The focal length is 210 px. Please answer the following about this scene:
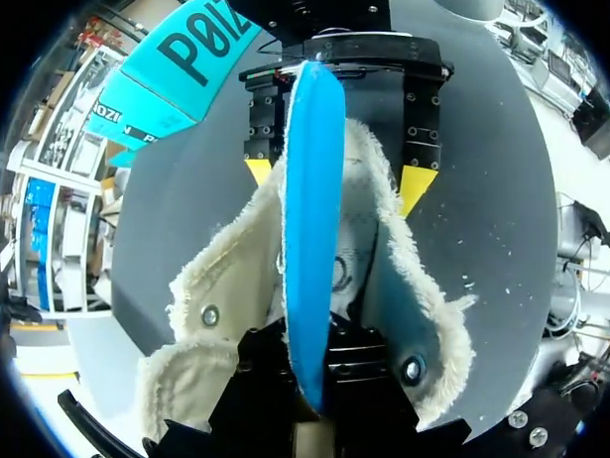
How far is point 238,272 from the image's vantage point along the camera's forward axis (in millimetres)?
91

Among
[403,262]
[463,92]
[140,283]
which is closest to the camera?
[403,262]

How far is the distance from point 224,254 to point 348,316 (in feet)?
0.298

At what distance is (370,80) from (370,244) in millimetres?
159

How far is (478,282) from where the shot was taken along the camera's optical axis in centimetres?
10.9

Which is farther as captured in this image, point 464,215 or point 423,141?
point 464,215

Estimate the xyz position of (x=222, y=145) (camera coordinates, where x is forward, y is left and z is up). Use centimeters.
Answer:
(20.3, 8.9, 9.1)

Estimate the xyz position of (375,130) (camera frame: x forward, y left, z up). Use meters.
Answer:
(0.150, -0.056, 0.081)

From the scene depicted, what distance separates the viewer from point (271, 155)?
12.4 centimetres

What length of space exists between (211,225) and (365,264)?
0.144 meters

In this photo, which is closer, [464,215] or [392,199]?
[392,199]

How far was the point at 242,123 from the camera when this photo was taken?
0.199m

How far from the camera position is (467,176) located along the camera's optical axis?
121 millimetres

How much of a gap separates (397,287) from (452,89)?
0.657ft

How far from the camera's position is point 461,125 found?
0.126 metres

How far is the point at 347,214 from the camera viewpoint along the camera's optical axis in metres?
0.138

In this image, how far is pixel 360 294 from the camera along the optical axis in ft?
0.417

